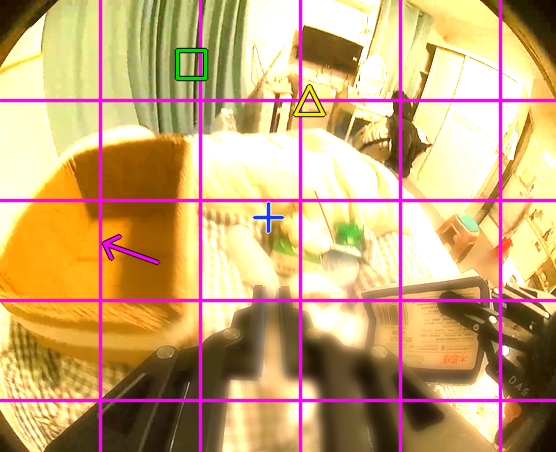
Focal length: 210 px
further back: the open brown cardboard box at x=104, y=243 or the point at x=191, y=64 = point at x=191, y=64
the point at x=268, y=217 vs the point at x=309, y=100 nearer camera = point at x=268, y=217
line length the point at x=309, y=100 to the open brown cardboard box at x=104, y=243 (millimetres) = 1980
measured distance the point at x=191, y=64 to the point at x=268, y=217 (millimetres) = 2066
